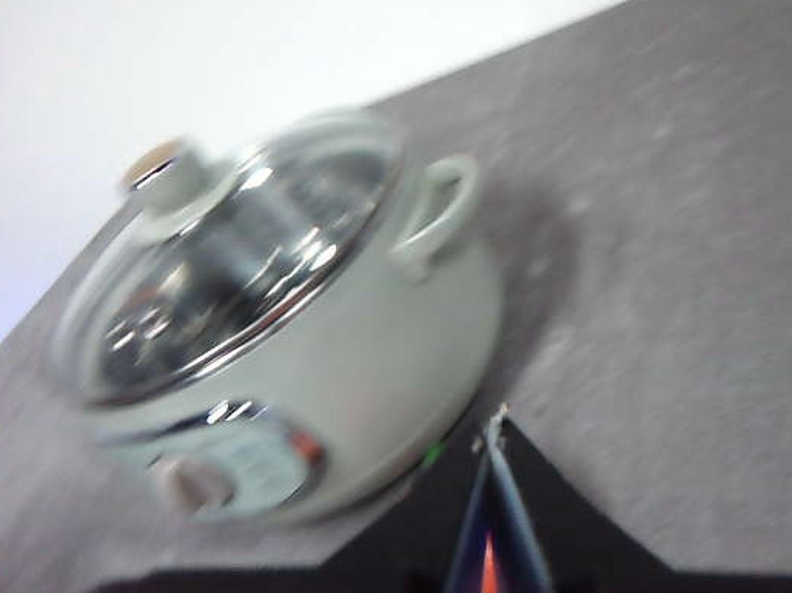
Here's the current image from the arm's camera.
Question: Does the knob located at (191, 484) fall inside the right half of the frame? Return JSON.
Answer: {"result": "no"}

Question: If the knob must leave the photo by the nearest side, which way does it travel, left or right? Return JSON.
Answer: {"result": "left"}

